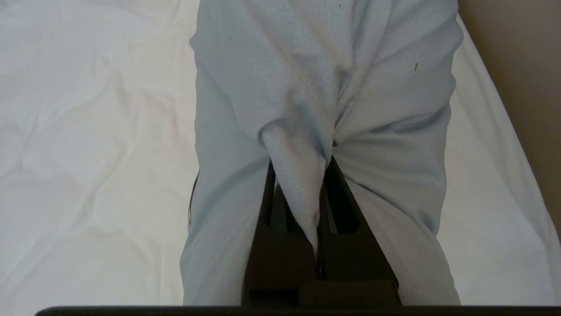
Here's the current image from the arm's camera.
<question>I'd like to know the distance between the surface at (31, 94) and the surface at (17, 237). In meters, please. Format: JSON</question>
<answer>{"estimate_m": 0.33}</answer>
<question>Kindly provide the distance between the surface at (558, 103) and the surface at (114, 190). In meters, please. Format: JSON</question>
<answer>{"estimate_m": 0.75}</answer>
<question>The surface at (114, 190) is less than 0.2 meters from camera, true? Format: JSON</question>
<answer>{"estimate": false}</answer>
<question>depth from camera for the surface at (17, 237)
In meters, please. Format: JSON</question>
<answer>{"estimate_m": 0.49}</answer>
